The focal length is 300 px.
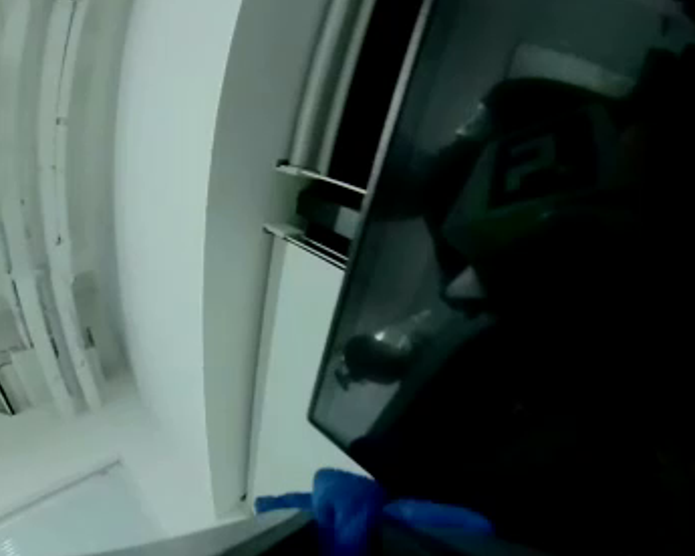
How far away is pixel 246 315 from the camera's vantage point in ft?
2.578

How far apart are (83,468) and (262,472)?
1.082 m

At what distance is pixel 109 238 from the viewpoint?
53.70 inches

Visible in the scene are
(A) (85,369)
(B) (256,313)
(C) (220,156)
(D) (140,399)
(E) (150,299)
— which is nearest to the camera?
(C) (220,156)

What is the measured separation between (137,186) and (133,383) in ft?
4.598

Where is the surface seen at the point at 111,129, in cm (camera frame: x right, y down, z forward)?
(-110.9, -78.1, 126.3)

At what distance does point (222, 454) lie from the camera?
926mm

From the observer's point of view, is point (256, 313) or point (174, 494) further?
point (174, 494)

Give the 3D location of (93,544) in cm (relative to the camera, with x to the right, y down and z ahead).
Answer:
(-115.5, 107.2, 75.5)

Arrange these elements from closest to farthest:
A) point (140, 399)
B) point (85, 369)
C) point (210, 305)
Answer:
1. point (210, 305)
2. point (85, 369)
3. point (140, 399)

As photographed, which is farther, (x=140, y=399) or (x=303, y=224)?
(x=140, y=399)

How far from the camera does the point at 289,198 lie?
2.446ft

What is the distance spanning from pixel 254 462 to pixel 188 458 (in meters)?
0.380

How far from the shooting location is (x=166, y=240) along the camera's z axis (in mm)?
785

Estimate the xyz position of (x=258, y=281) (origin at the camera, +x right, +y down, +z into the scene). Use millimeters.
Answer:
(-225, 3, 771)

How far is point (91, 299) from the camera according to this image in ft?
5.500

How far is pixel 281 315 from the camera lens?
74.4 centimetres

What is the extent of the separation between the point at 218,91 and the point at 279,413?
2.625 feet

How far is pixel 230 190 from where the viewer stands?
626 millimetres

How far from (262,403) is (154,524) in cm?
94.4

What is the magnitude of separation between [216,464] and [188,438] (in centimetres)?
17.0

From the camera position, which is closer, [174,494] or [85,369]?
[174,494]

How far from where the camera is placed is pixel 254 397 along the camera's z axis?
904mm
